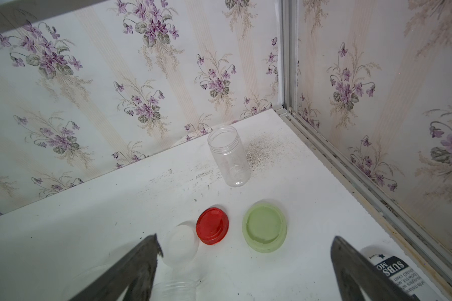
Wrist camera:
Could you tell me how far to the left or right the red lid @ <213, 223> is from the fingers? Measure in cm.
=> left: 5.8
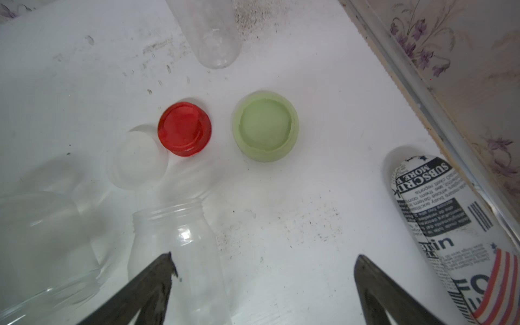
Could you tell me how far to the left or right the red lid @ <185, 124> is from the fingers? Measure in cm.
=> left: 9.5
